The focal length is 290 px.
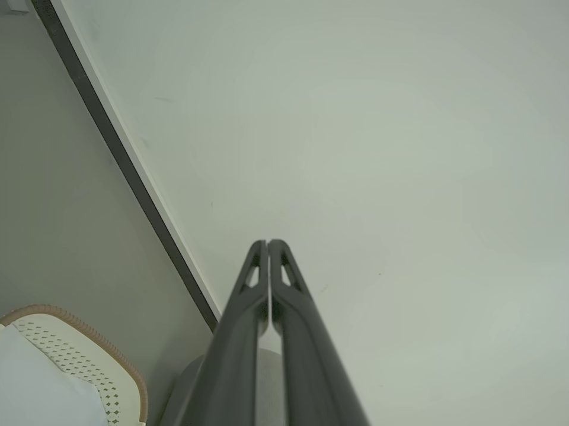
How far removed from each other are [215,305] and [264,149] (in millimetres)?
542

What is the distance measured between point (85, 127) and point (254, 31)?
44.4cm

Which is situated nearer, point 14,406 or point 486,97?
point 14,406

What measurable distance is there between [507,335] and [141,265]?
3.704 ft

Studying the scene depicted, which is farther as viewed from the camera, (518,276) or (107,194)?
(518,276)

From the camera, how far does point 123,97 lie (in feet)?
2.128

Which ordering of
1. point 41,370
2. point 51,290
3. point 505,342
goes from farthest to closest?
point 505,342 → point 51,290 → point 41,370

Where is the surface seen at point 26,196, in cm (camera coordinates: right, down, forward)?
(-46.3, -3.1, 47.2)

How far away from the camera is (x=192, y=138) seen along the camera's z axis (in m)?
0.688

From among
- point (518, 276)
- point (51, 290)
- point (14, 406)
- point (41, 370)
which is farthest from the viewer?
point (518, 276)

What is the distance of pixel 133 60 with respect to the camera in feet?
2.008

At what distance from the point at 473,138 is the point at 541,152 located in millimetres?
159

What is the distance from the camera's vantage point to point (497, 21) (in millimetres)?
562

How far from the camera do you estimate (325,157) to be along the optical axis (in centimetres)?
69.7

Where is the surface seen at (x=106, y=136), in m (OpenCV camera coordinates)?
(-0.442, -0.191, 0.688)

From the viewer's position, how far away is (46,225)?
0.498m

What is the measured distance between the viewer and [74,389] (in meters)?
0.425

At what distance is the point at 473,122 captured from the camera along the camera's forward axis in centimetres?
64.7

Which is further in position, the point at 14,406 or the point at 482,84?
the point at 482,84

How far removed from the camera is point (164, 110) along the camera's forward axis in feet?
2.167

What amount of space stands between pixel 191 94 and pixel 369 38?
0.388 metres

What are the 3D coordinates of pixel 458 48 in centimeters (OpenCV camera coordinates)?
(33.9, -32.2, 58.7)

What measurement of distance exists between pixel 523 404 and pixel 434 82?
1259mm
